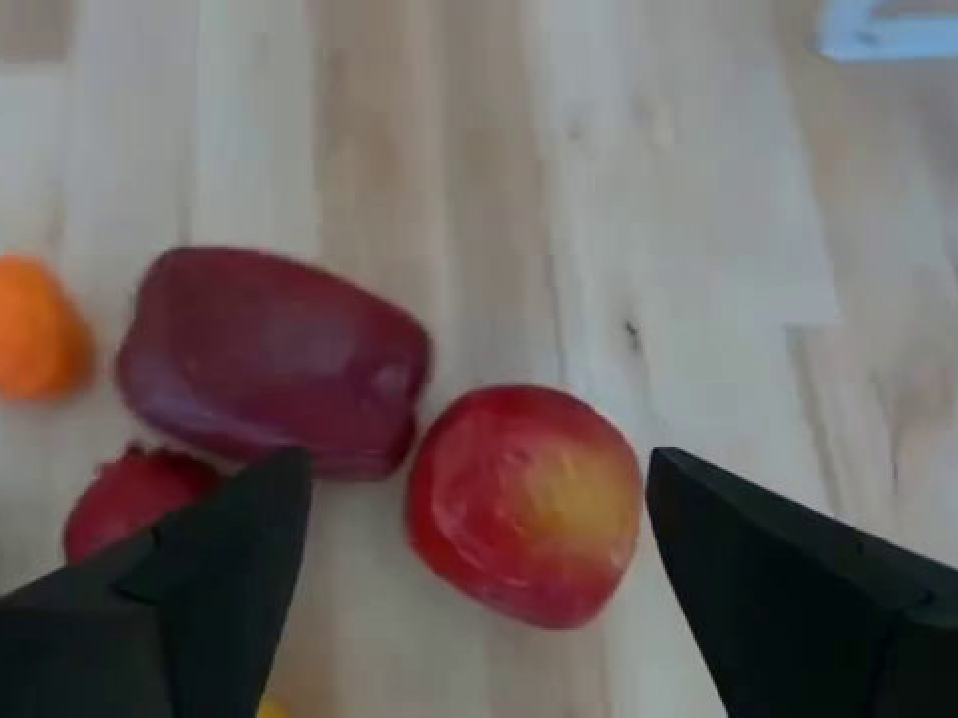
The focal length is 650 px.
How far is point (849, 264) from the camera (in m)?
0.22
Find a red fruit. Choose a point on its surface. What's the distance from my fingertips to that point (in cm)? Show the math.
Where the fingertips would meet: at (483, 473), depth ≈ 10.9 cm
Red fruit: at (523, 505), depth ≈ 14.6 cm
Forward = object depth - fingertip depth = 14.6 - 10.9 = 3.7 cm
Right of the fingertips ≈ 1.3 cm
Down from the fingertips ≈ 1.4 cm
Total distance = √(forward² + right² + down²) = √(3.7² + 1.3² + 1.4²) = 4.2 cm
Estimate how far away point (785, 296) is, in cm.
21.9
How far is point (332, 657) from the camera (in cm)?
18.9
